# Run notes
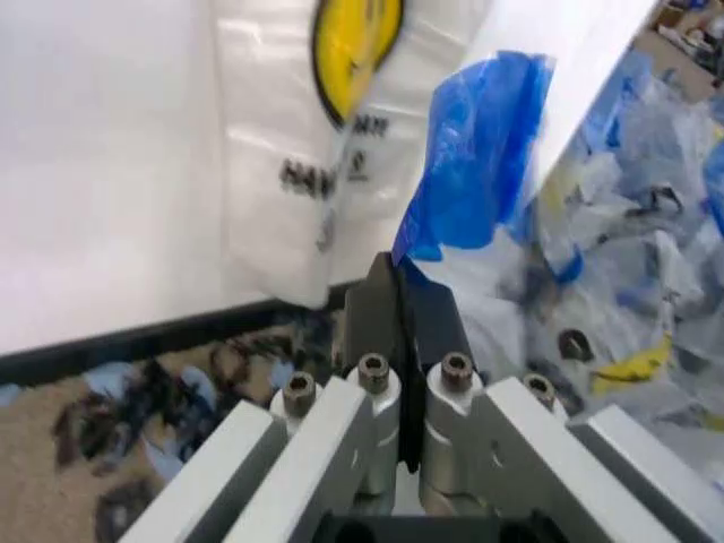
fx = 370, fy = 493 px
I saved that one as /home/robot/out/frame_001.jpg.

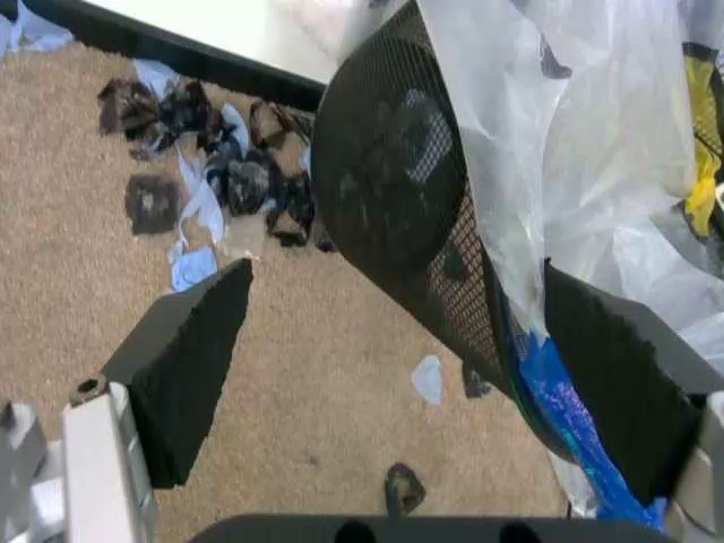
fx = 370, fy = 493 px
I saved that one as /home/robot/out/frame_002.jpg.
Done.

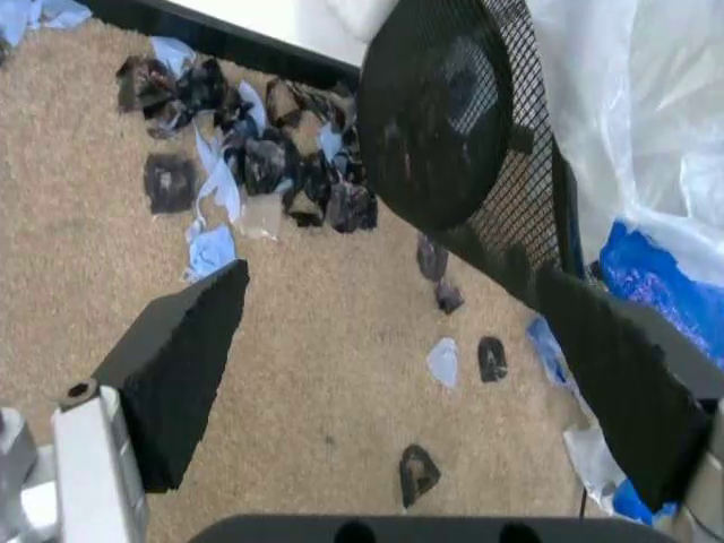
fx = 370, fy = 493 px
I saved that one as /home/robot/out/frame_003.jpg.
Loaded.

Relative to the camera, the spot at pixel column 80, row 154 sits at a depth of 41.8 cm.
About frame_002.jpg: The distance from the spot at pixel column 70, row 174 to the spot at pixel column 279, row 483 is 37.0 cm.
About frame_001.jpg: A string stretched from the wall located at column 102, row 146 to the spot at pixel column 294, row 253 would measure 18.4 cm.
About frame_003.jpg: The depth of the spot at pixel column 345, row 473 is 48.4 cm.
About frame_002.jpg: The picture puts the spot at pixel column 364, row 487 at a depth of 50.2 cm.
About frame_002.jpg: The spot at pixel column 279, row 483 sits 45.5 cm from the camera.
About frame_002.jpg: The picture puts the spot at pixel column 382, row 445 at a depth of 52.8 cm.
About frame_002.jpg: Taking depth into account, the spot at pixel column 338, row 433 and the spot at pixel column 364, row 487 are 6.5 cm apart.
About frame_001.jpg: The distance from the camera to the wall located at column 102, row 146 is 32.2 cm.
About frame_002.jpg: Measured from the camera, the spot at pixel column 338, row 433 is 50.3 cm away.
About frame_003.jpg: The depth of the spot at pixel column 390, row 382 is 53.8 cm.
